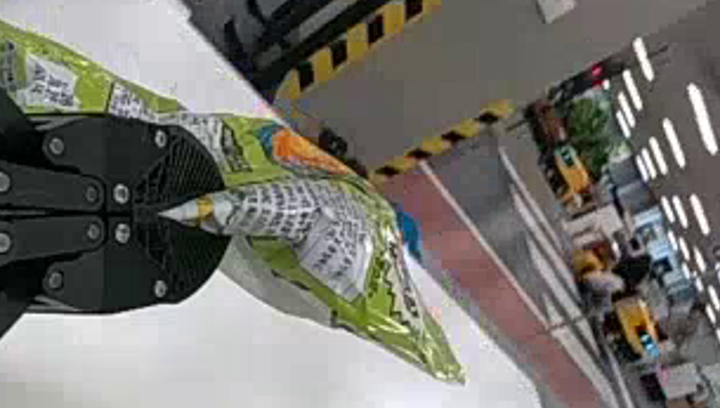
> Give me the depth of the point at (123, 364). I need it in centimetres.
Approximately 33.7 centimetres.
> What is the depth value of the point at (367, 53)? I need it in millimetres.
Looks like 2216 millimetres.
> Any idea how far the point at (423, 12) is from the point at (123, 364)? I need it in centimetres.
It comes to 200.8 centimetres.
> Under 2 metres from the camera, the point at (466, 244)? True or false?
false
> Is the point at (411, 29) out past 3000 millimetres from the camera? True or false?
false
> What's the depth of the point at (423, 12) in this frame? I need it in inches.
Roughly 82.3 inches.
